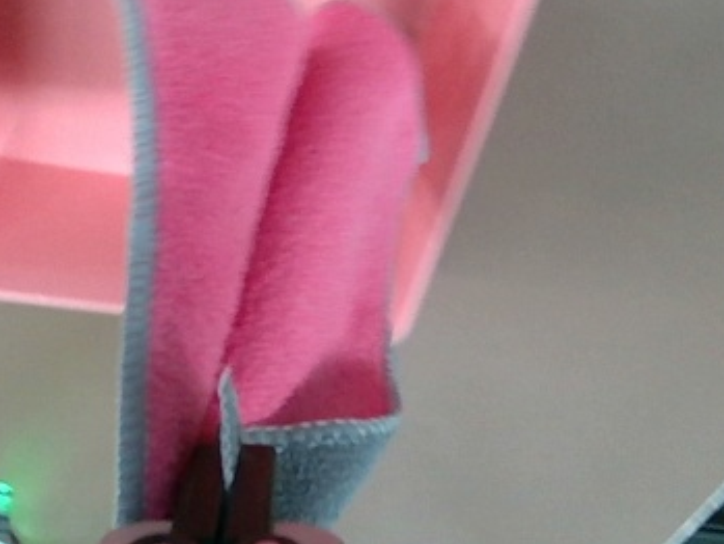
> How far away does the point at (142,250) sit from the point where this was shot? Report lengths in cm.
16.3 cm
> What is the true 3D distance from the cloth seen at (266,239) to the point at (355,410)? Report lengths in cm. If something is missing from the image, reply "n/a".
4.3 cm
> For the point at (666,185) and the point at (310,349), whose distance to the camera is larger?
The point at (666,185)
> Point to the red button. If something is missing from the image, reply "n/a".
n/a
